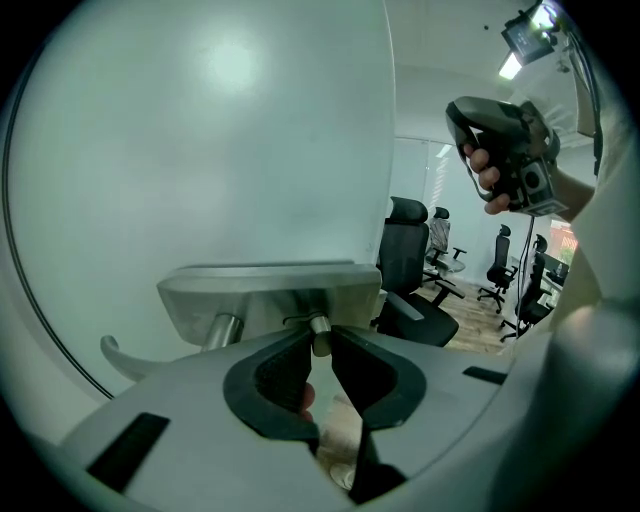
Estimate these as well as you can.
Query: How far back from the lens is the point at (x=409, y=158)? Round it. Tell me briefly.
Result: The point at (x=409, y=158) lies at roughly 2.2 metres from the camera.
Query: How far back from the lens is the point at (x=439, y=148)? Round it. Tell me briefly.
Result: The point at (x=439, y=148) lies at roughly 1.9 metres from the camera.
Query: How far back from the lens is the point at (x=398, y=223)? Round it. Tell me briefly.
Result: The point at (x=398, y=223) lies at roughly 0.9 metres from the camera.
